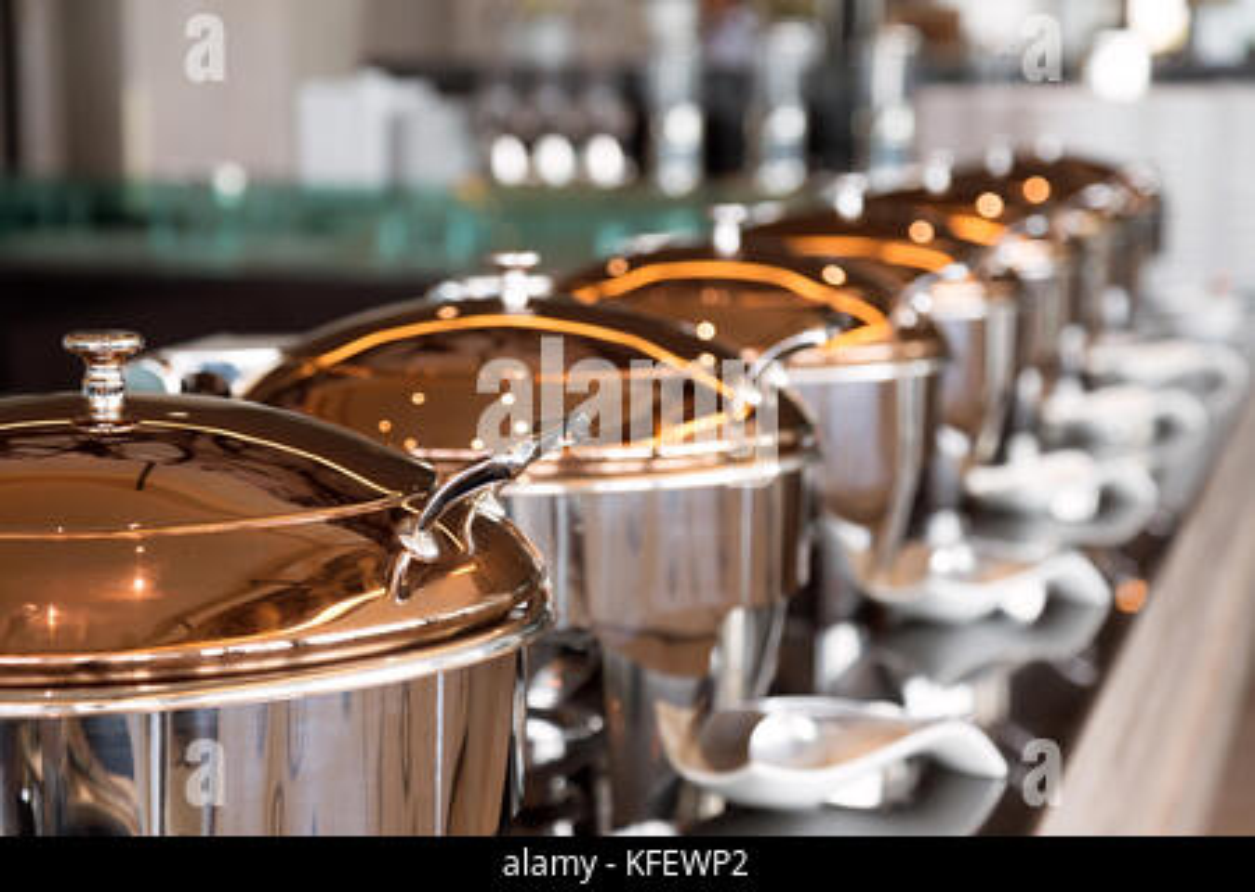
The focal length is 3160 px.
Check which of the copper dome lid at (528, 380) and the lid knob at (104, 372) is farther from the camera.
The copper dome lid, by depth.
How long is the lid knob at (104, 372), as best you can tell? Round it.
Somewhere around 5 cm.
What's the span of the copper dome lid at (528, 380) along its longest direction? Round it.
My estimate is 38 cm.
